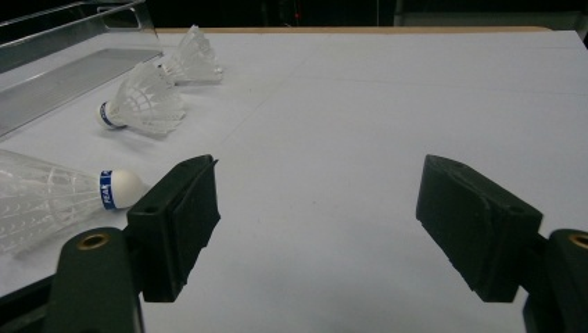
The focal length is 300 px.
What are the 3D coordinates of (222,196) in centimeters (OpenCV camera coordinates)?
(-4.7, 2.0, 19.9)

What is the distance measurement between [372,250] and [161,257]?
0.377 ft

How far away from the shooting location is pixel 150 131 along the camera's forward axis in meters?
0.27

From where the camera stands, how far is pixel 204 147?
24.7 cm

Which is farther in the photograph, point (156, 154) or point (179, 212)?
point (156, 154)

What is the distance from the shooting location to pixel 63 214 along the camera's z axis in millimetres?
178

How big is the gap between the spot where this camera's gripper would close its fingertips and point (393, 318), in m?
0.07

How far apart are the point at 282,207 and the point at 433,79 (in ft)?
0.70

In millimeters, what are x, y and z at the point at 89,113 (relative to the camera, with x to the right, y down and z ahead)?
(-222, -58, 326)

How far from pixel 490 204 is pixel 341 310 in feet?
0.29

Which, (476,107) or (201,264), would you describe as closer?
(201,264)

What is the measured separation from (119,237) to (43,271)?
0.15 m

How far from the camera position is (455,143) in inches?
8.49

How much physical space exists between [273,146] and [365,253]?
115mm

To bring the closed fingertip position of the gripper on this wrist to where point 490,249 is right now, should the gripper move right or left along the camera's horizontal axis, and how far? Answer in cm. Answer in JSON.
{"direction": "right", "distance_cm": 3.6}

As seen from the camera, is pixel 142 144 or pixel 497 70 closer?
pixel 142 144

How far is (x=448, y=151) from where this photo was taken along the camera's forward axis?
20.9 centimetres

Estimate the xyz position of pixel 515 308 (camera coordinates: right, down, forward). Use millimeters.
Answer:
(93, 60, 125)

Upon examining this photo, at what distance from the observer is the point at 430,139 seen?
8.76 inches

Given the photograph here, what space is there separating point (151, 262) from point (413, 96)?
265 mm

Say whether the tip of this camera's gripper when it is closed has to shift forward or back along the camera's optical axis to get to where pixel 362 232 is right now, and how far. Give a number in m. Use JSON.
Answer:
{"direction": "forward", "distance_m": 0.052}

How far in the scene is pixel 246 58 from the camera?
39.9 centimetres

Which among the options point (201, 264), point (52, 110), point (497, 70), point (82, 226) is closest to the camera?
point (201, 264)

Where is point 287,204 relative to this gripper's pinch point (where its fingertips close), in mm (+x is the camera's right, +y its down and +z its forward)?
(-12, 17, 74)

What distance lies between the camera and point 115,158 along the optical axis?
25.1 centimetres

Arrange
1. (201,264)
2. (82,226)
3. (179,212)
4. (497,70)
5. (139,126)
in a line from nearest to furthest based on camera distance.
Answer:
(179,212), (201,264), (82,226), (139,126), (497,70)

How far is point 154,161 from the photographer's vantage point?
24.0cm
